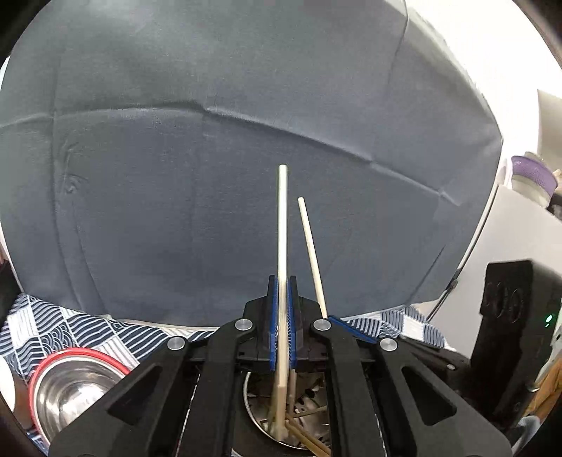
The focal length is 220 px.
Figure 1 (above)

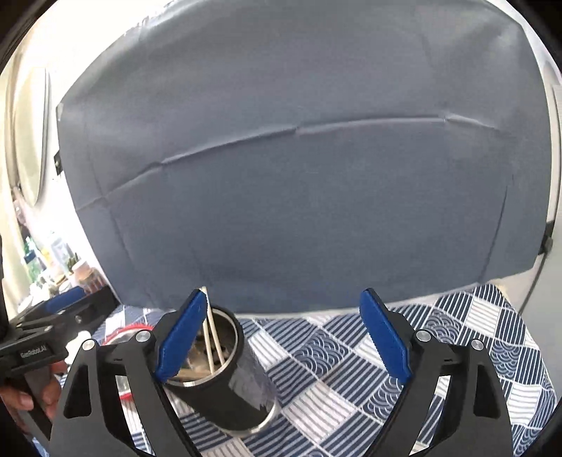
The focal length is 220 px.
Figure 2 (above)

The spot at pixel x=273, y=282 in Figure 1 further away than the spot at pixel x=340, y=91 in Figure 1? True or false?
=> false
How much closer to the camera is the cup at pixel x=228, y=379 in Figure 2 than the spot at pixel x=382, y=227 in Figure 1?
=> 172 mm
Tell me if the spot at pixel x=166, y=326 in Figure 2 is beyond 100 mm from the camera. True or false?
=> false
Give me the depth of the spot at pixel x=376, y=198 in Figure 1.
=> ~284 mm
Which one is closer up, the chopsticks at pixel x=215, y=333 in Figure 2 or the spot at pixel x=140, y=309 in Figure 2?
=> the chopsticks at pixel x=215, y=333 in Figure 2
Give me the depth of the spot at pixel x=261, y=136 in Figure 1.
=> ~202 mm
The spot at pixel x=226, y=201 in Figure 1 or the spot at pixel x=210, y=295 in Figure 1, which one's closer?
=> the spot at pixel x=226, y=201 in Figure 1
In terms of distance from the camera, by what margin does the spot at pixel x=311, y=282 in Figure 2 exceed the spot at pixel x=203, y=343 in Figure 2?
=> ~140 mm
